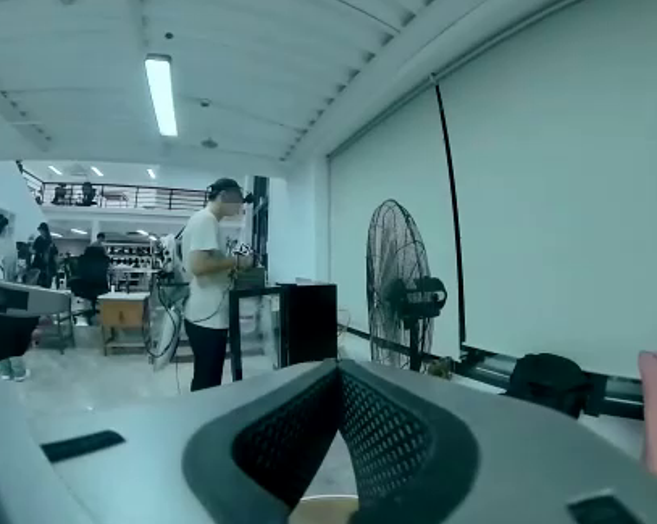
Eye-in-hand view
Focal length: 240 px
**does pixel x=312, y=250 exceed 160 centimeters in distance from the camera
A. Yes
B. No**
A.

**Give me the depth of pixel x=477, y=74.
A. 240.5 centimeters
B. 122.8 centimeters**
B.

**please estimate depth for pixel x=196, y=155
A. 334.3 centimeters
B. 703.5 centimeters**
A.

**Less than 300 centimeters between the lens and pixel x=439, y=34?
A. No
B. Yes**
B.

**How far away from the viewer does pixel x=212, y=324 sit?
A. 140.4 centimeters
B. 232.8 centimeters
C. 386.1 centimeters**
A.

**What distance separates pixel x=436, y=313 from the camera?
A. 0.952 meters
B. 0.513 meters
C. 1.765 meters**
A.

